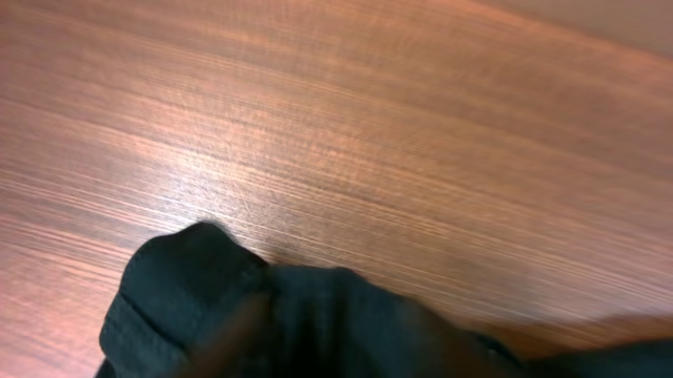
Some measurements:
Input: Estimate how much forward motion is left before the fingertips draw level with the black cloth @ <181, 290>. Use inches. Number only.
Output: 1.9
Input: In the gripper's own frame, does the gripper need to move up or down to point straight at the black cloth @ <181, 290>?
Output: down
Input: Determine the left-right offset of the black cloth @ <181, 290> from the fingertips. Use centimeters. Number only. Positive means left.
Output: 7.0
